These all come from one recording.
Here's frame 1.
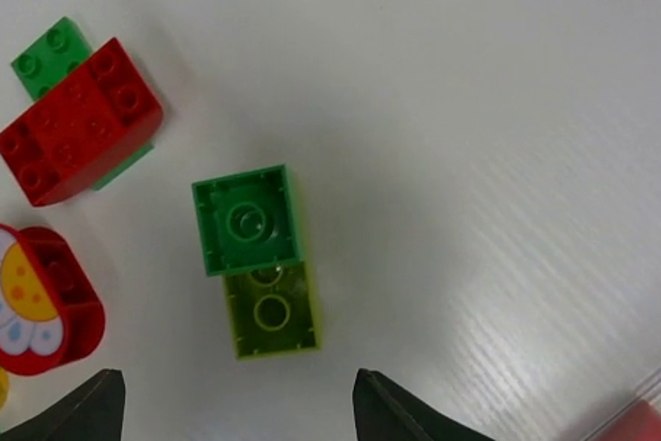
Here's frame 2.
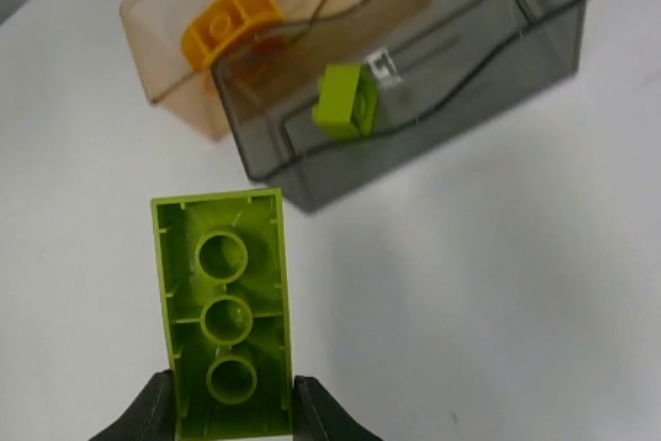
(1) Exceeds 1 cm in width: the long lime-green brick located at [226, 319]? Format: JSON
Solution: {"estimate": true}
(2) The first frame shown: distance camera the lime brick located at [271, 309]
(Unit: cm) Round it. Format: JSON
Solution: {"estimate_cm": 21}
